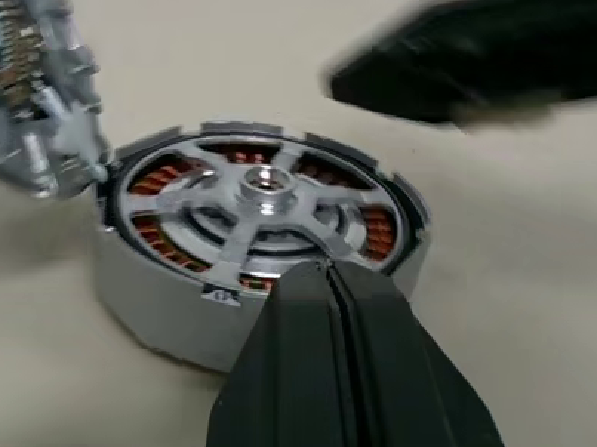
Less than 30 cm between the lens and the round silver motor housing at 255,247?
yes
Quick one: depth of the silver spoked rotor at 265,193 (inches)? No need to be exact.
Roughly 6 in.
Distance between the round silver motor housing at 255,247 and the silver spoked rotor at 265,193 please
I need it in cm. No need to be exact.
My estimate is 2 cm.
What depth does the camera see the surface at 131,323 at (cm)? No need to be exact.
Its depth is about 15 cm.
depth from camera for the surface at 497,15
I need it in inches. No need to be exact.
It's about 5 in away.
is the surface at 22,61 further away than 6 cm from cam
yes
